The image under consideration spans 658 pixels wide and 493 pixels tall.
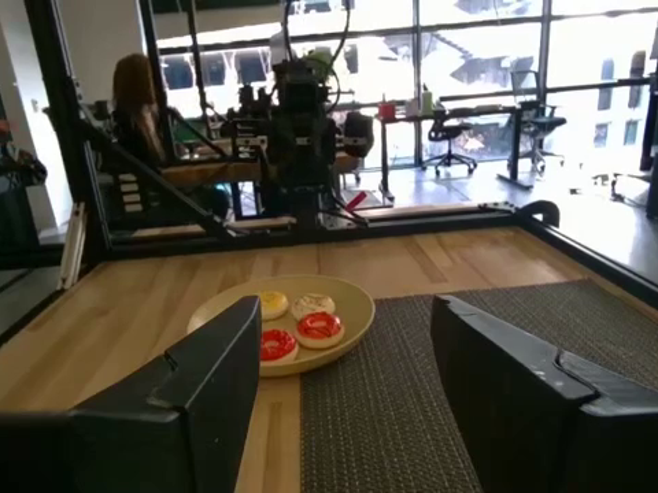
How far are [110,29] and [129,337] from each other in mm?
3563

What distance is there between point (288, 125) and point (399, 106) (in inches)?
146.11

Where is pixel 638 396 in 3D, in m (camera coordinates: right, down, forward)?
(0.044, 0.021, 0.064)

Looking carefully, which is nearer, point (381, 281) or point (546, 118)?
point (381, 281)

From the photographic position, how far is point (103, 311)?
567 millimetres

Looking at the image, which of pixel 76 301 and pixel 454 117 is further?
pixel 454 117

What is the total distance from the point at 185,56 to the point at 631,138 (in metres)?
3.902

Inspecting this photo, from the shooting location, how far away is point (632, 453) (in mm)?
53

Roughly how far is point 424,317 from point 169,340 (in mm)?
282

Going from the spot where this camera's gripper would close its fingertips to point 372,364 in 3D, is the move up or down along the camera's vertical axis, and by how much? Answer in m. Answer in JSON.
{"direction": "down", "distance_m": 0.092}

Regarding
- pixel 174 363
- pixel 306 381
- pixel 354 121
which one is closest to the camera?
pixel 174 363

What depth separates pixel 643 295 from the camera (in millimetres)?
497

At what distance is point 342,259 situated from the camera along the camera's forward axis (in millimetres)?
682

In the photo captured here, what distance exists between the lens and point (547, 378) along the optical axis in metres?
0.069

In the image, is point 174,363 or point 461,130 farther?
point 461,130

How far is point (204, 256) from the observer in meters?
0.742

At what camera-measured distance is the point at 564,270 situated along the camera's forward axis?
58.5 cm

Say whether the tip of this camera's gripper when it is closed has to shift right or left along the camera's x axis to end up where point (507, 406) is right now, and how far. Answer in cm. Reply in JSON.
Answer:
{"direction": "right", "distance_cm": 2.5}

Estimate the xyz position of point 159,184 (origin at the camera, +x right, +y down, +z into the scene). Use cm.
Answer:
(-27.7, -10.2, 72.2)

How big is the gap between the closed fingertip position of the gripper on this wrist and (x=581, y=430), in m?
0.056

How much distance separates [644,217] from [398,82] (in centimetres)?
220.8

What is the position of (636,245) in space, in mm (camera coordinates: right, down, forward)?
(1885, -4, 2788)

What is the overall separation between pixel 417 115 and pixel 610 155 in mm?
1766

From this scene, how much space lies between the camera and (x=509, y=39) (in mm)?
3927

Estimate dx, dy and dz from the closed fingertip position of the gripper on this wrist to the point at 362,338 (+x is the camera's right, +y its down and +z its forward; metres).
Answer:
(0.028, 0.077, 0.353)

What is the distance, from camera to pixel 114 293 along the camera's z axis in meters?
0.623

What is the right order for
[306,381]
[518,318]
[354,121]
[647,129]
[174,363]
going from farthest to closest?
[647,129] > [354,121] > [518,318] > [306,381] > [174,363]
